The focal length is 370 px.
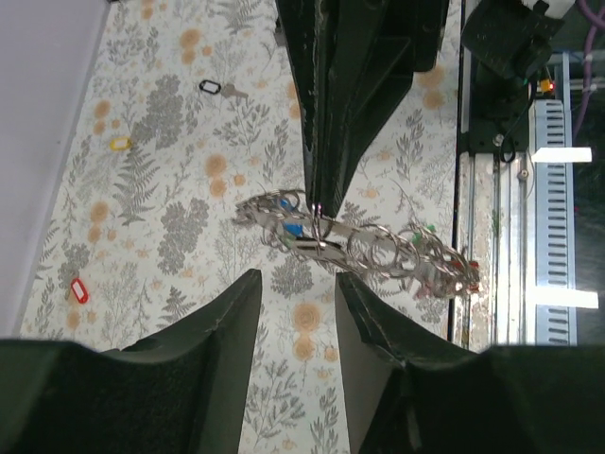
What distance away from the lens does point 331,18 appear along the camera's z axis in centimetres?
12.1

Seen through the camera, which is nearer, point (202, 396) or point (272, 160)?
point (202, 396)

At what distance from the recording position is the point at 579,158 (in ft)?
1.47

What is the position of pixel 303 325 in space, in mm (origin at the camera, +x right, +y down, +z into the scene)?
(-1, 127, 498)

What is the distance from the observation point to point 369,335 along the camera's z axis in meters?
0.08

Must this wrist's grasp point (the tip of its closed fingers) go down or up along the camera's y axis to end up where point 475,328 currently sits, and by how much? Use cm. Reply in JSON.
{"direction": "down", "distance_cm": 9.7}

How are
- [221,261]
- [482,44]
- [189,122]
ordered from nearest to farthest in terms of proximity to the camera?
[482,44]
[221,261]
[189,122]

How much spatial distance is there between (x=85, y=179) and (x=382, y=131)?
546 mm

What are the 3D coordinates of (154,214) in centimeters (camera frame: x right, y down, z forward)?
(-25.2, -3.0, 61.6)

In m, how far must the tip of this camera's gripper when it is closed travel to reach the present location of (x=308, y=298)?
0.36

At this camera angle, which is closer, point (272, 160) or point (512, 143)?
point (512, 143)

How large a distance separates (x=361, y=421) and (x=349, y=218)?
0.44 meters

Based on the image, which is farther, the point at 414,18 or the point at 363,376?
the point at 414,18

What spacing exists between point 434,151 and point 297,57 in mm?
417

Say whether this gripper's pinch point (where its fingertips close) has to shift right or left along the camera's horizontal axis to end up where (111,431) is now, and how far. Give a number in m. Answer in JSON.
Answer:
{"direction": "left", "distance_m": 0.018}

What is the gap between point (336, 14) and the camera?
0.12 metres

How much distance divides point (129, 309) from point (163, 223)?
0.15 m

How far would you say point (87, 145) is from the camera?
704 millimetres

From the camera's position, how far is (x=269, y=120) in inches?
23.35

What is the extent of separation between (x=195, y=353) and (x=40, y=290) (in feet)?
2.44

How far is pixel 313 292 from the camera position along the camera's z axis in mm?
506

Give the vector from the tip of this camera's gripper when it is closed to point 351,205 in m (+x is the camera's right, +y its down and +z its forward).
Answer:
(0.069, -0.056, 0.370)

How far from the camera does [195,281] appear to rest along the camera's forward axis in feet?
1.85

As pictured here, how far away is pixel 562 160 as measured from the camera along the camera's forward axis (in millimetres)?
453

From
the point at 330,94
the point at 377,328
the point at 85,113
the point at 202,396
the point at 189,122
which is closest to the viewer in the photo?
the point at 202,396

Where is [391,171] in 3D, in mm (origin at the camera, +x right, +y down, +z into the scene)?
(122, -84, 515)

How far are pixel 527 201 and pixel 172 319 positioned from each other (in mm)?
519
